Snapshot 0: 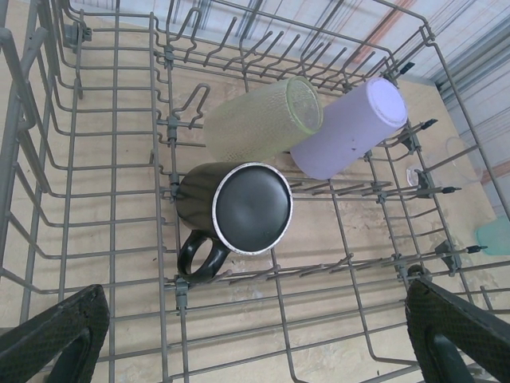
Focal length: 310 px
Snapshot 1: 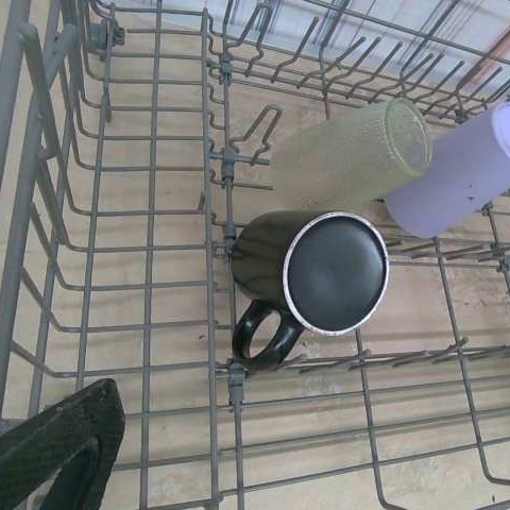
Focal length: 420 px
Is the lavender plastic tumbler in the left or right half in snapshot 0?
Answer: Right
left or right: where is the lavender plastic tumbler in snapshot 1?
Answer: Right
